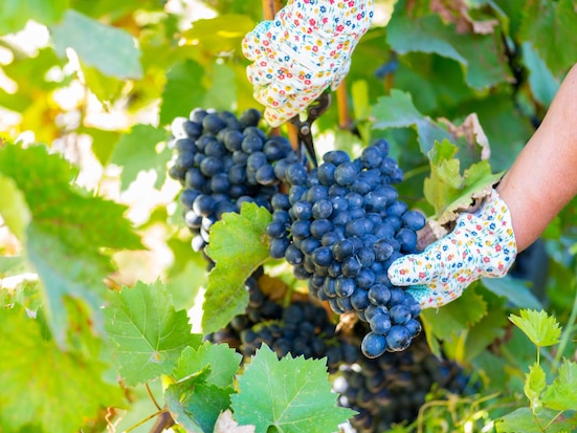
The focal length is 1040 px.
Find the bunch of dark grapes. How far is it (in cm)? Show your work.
Location: (351, 239)
Endpoints: (324, 155), (393, 350)
Size in the image = √((393 - 324)² + (350 - 155)²) = 207 px
Physical size ≈ 19.0 cm
Distance = focal length × physical size / size in the image = 1040 × 19.0 / 207 = 95.5 cm
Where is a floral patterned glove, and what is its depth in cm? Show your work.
Location: (460, 256)
Endpoints: (408, 290), (510, 221)
Size in the image = √((510 - 408)² + (290 - 221)²) = 123 px
Physical size ≈ 11.6 cm
Distance = focal length × physical size / size in the image = 1040 × 11.6 / 123 = 98.1 cm
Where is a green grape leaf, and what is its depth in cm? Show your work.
Location: (57, 226)
Endpoints: (8, 145), (101, 327)
Size in the image = √((101 - 8)² + (327 - 145)²) = 204 px
Physical size ≈ 14.8 cm
Distance = focal length × physical size / size in the image = 1040 × 14.8 / 204 = 75.5 cm
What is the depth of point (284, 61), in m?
0.990
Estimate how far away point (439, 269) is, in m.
0.951
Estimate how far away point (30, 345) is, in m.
0.779
